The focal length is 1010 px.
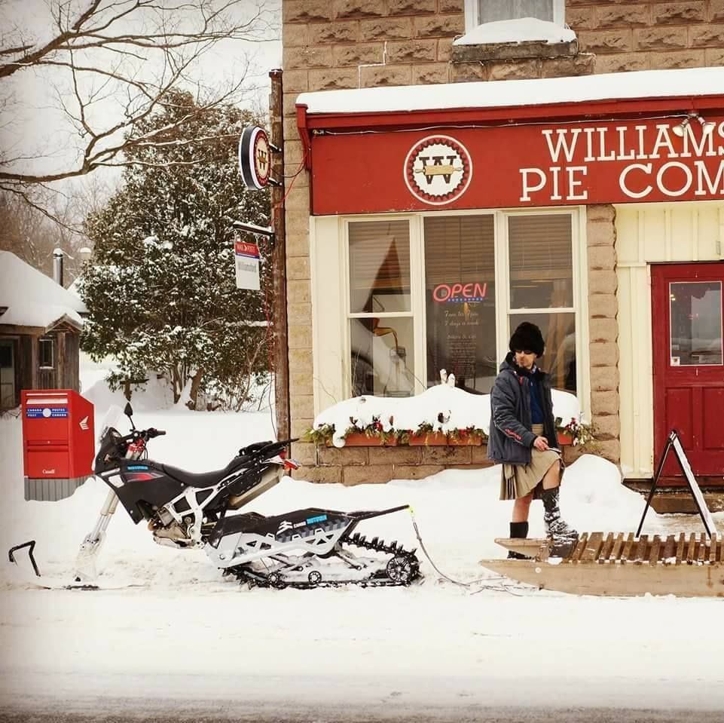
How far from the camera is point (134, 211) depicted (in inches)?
900

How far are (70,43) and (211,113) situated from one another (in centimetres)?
825

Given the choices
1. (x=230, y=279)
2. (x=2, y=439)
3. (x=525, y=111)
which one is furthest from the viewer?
(x=230, y=279)

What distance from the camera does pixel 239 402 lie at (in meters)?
23.7

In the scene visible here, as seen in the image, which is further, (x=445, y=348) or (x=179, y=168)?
(x=179, y=168)

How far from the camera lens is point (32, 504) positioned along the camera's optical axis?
10469 millimetres

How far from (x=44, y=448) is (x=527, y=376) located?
5470 millimetres

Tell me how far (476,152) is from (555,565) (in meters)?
5.14

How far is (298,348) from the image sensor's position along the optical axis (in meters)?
11.0

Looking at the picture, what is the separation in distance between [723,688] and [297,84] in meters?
7.97

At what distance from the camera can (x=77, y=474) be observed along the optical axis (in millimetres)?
10625

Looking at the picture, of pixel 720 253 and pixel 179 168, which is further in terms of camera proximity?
pixel 179 168

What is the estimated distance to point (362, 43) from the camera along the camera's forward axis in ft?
35.8

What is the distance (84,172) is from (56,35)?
8.77 ft

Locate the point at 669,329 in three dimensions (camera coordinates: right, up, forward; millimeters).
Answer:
(3267, 336, 10773)

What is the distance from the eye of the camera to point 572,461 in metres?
10.6

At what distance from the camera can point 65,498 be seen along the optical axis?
10562 millimetres

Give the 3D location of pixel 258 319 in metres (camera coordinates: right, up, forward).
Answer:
(-2.36, 0.96, 23.02)

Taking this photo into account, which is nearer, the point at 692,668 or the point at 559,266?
the point at 692,668

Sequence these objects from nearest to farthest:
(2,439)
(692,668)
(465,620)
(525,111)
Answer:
(692,668), (465,620), (525,111), (2,439)

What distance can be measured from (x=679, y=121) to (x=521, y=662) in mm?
6728

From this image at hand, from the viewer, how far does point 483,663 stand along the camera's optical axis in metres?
5.44

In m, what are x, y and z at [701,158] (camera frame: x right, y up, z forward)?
(3.43, 2.05, 10.24)
